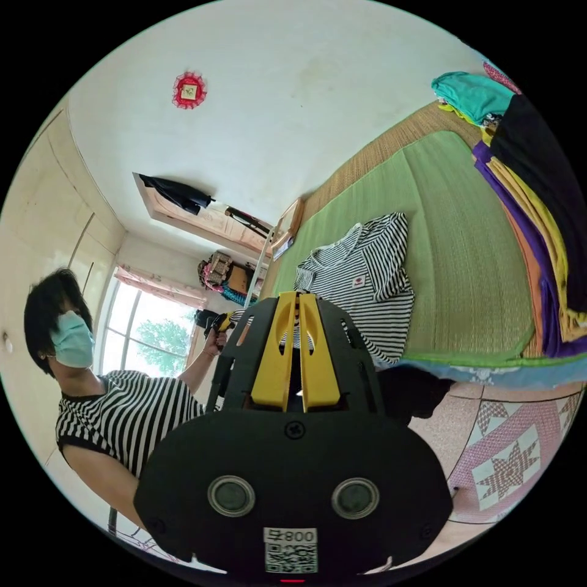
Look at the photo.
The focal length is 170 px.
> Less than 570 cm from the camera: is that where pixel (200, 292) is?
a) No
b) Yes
b
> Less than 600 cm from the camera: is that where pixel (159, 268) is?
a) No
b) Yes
b
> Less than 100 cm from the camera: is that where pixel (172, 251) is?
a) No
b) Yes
a
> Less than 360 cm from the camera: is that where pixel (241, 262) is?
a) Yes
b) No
a
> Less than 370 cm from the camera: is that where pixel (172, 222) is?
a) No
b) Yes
b
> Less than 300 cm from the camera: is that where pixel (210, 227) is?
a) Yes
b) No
a
